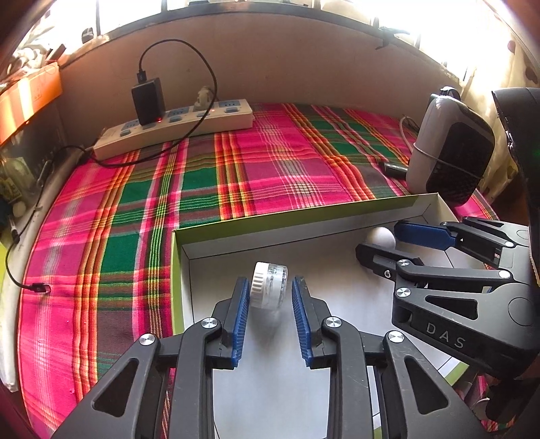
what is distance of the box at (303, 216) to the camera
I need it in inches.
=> roughly 5.4in
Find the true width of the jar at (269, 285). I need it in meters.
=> roughly 0.019m
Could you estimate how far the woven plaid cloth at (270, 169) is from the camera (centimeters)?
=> roughly 21.4cm
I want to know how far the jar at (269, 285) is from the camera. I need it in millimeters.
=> roughly 109mm
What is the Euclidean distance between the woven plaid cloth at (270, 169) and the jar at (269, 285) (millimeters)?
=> roughly 141mm
